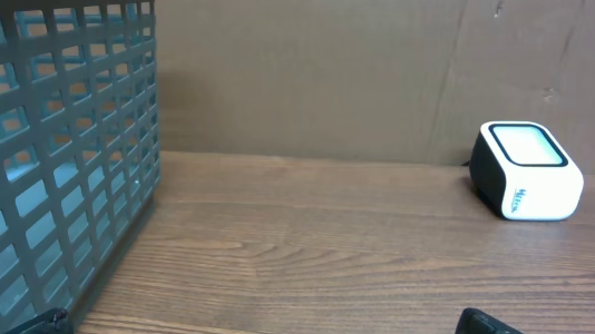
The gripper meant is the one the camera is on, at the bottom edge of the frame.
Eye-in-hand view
Is the white barcode scanner at (x=527, y=177) on the left or right of the gripper as seen in the photo? Right
Is the gripper going to be short of the white barcode scanner at (x=527, y=177) even after moving 0.5 m in the direction it points? Return a boolean. False
